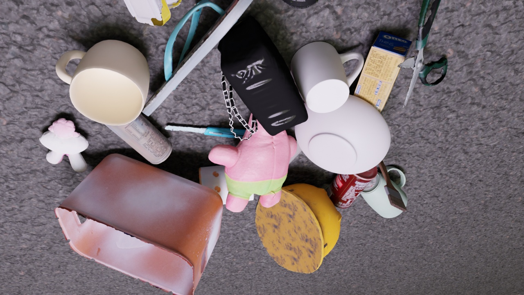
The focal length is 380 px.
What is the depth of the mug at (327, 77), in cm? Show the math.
Opposite edges: (290, 65), (363, 65)
Real size ≈ 11.5 cm
Size in the image = 363 - 290 = 73 px
Distance = focal length × real size / size in the image = 380 × 11.5 / 73 = 59.9 cm
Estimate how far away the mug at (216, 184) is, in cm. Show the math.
Opposite edges: (223, 166), (223, 204)
Real size ≈ 8.0 cm
Size in the image = 204 - 166 = 38 px
Distance = focal length × real size / size in the image = 380 × 8.0 / 38 = 80.0 cm
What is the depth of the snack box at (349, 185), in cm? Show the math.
Opposite edges: (375, 166), (339, 208)
Real size ≈ 12.4 cm
Size in the image = √((375 - 339)² + (208 - 166)²) = 55 px
Distance = focal length × real size / size in the image = 380 × 12.4 / 55 = 85.7 cm
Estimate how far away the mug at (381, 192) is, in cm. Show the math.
Opposite edges: (404, 175), (374, 210)
Real size ≈ 11.2 cm
Size in the image = √((404 - 374)² + (210 - 175)²) = 46 px
Distance = focal length × real size / size in the image = 380 × 11.2 / 46 = 92.5 cm
